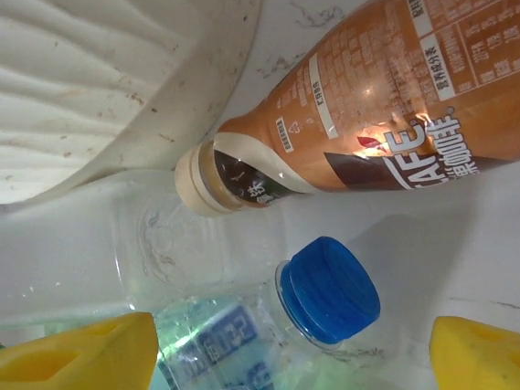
Prompt: Is the claim 'the brown bottle @ [451, 79] is nearer the camera than the blue-labelled bottle @ [240, 350]' false?
Response: no

Prompt: In image pixels, stepping by dx = x of the brown bottle @ [451, 79] minus x of the blue-labelled bottle @ [240, 350] moves you which way, left or right?
Response: right

Prompt: In a depth visualization where nearer surfaces are drawn brighter, which would appear brighter, the brown bottle @ [451, 79] or the blue-labelled bottle @ [240, 350]?
Response: the brown bottle

Prompt: One statement says the brown bottle @ [451, 79] is right of the image centre; another says it is left. Which should be accepted, the second or the first?
Response: the first

Prompt: A scan reads the image's pixels row by row starting from the bottom. Which does it reach first, the blue-labelled bottle @ [240, 350] or the brown bottle @ [451, 79]?
Response: the blue-labelled bottle

